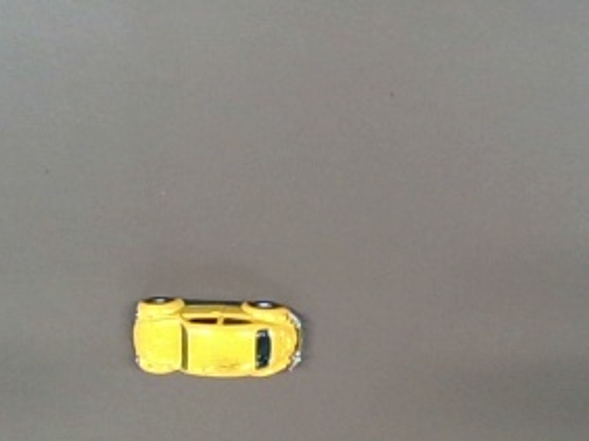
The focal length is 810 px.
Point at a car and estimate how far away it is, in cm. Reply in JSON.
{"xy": [218, 335], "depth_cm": 50.6}
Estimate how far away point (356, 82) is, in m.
0.507
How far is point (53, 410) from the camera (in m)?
0.554
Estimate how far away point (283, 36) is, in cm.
50.2
